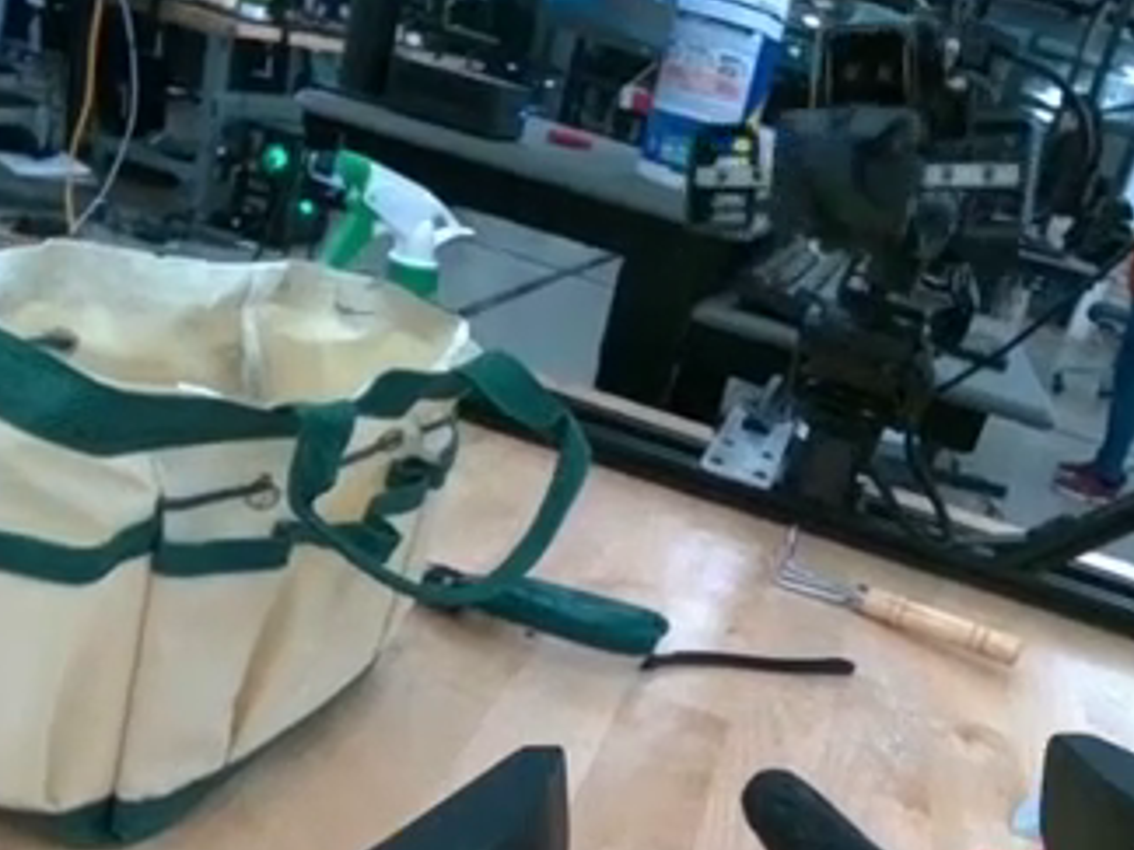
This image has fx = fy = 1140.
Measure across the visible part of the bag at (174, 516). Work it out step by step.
Physical span ≈ 17.7 cm
Endpoints: (166, 822), (181, 259)
Span in pixels = √((181 - 166)² + (822 - 259)²) = 563 px
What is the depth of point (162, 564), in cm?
29.7
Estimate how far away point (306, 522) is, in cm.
31.6
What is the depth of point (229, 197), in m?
4.557
